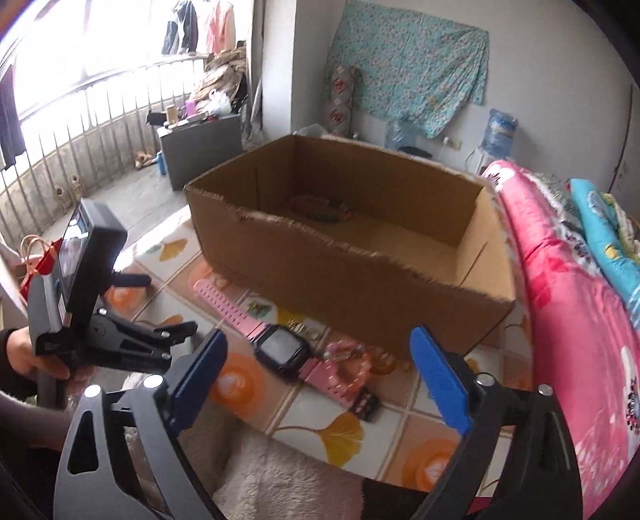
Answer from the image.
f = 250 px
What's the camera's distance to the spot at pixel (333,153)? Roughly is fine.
Its depth is about 0.37 m.
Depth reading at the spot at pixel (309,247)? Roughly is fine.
Somewhere near 0.18 m.
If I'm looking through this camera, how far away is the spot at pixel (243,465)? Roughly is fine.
That's 0.14 m.
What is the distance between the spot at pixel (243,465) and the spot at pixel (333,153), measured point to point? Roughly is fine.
I get 0.42 m.
